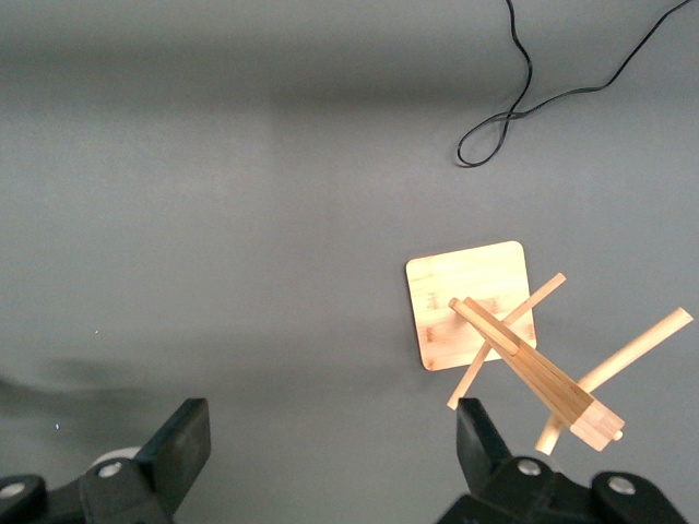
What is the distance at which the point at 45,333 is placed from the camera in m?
0.613

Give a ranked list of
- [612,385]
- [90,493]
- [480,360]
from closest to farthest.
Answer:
[90,493] → [480,360] → [612,385]

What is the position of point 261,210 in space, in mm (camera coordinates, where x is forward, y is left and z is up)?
(588, 126, 74)

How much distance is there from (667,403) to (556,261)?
270mm

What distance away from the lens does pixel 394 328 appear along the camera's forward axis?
23.72 inches

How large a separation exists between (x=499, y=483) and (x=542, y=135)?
566mm

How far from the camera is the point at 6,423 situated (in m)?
0.629

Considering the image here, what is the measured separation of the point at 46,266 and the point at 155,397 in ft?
0.805

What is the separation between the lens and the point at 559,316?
0.597 meters

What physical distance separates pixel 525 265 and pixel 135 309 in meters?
0.558

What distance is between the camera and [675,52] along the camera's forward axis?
55.6 cm

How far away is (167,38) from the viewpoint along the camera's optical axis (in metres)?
0.565

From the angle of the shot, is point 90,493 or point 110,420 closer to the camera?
point 90,493

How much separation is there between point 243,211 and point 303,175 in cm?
9.8

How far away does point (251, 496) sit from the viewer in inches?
25.00

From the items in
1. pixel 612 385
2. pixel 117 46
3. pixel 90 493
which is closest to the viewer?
pixel 90 493

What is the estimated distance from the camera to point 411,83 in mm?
566

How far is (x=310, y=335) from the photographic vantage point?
606 millimetres

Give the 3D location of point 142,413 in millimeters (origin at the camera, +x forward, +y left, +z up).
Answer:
(623, 312, -222)

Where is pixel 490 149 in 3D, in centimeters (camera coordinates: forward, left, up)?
(57.3, -18.8, 15.6)

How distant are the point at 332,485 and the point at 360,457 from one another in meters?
0.061

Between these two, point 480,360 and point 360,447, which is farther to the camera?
point 360,447

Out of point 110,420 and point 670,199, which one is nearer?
point 670,199
